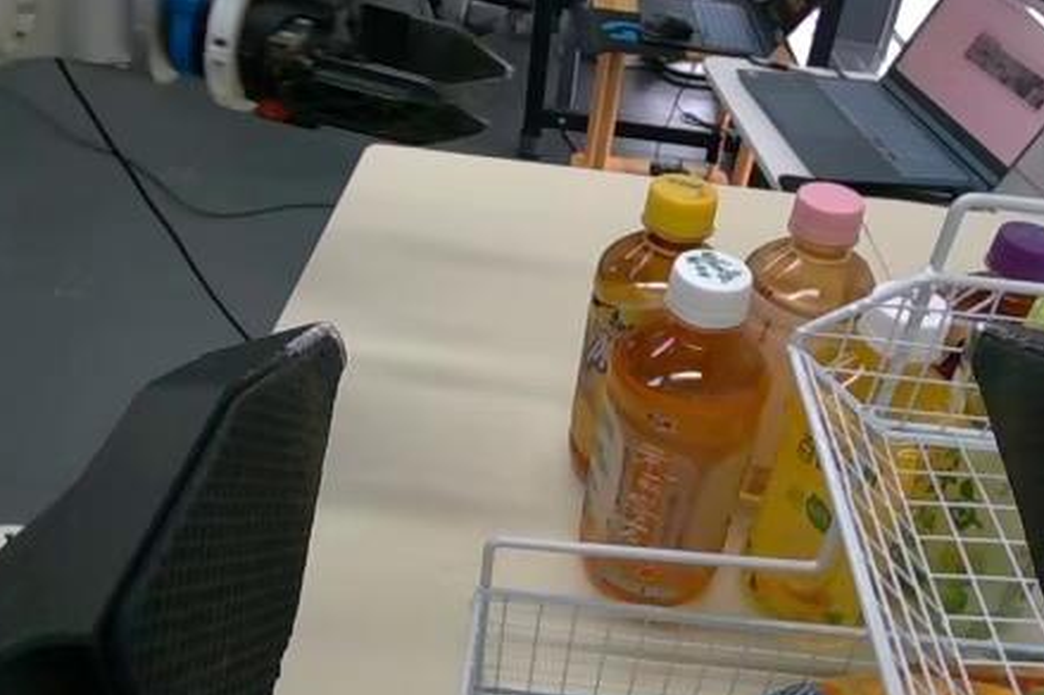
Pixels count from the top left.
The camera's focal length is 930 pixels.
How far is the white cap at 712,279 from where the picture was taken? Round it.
approx. 35 centimeters

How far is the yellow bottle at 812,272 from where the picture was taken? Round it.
approx. 42 centimeters

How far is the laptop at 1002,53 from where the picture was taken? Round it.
approx. 108 centimeters

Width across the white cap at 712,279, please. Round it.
approx. 3 centimeters

